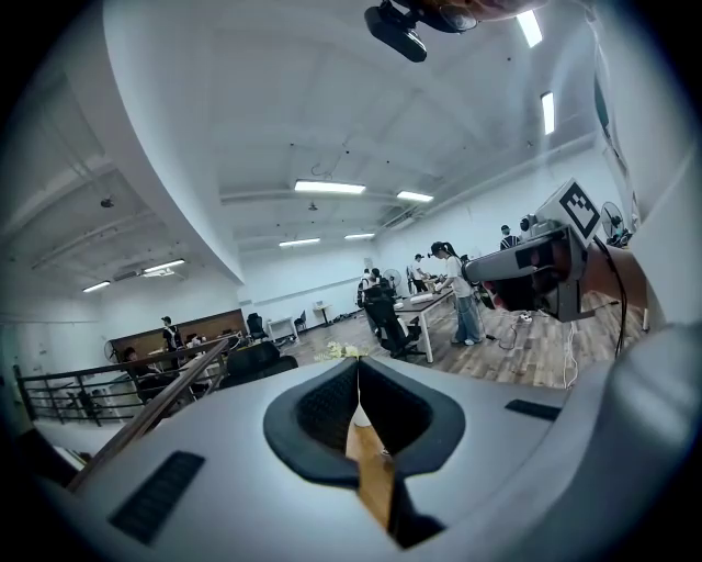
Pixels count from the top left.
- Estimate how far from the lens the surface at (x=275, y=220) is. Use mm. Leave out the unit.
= 4216
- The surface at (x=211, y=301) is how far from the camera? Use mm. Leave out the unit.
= 4371
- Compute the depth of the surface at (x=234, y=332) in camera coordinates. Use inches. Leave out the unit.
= 183.1
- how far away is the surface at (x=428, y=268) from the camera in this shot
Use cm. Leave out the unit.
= 555.8
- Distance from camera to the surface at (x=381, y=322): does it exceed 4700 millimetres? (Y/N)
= N
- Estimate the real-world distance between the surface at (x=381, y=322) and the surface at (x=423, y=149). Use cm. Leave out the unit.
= 368.5
